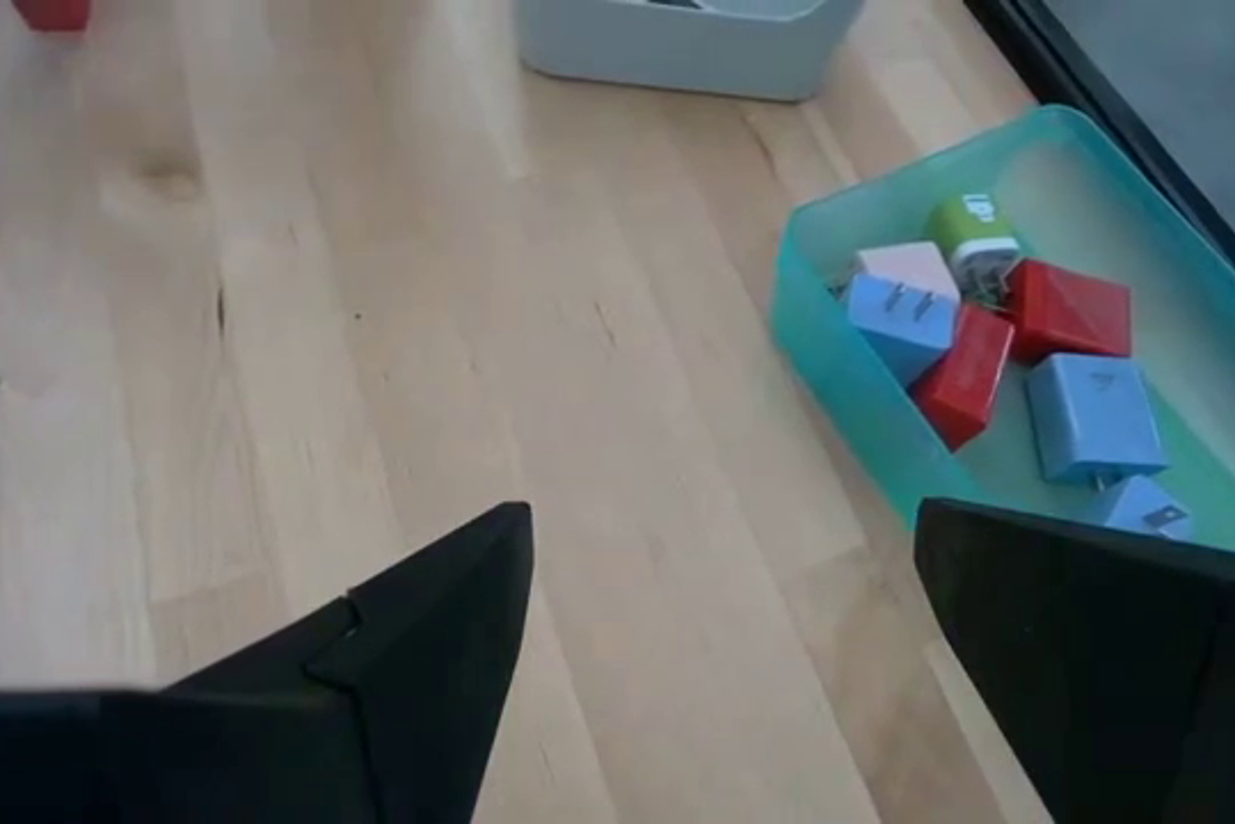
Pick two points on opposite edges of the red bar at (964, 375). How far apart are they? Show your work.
True span ≈ 2.8 cm
Opposite edges: (940, 361), (996, 395)
Apparent span = √((996 - 940)² + (395 - 361)²) = 66 px
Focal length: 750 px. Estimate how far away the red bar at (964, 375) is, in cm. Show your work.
Distance = focal length · true span / apparent span = 750 · 2.8 / 66 = 31.8 cm
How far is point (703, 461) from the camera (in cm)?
33.4
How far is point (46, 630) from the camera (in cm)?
27.2
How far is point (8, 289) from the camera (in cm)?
32.5
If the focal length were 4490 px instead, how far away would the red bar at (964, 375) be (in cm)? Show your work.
Distance = focal length · true span / apparent span = 4490 · 2.8 / 66 = 190.5 cm
